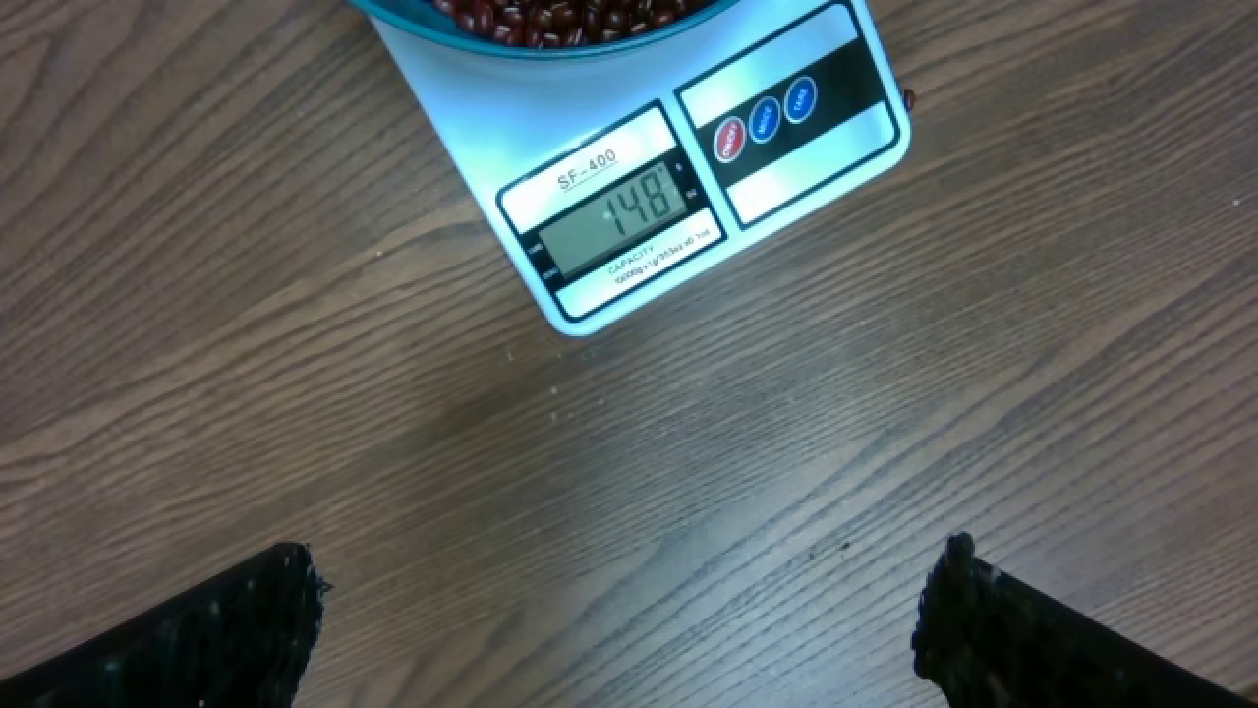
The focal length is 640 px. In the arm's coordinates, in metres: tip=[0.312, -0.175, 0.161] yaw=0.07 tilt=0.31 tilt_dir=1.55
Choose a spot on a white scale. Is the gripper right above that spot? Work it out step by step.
White scale: at (643, 156)
Going straight down, the gripper lands at: (618, 378)
Gap right in the image: about 0.008 m
Gap up in the image: about 0.085 m
Image right, in the arm's axes = (cos(yaw), sin(yaw)) = (cos(0.07), sin(0.07)) = (0.998, 0.070)
Image up, in the arm's axes = (-sin(yaw), cos(yaw)) = (-0.070, 0.998)
Move = gap right * image right + gap up * image up = 0.008 * (0.998, 0.070) + 0.085 * (-0.070, 0.998) = (0.002, 0.085) m
Target = tip + move = (0.312, -0.175) + (0.002, 0.085) = (0.314, -0.090) m
Length of the move = sqrt(0.002^2 + 0.085^2) = 0.085 m
Lined up (within 0.02 m)? 0.085 >= 0.02, so no
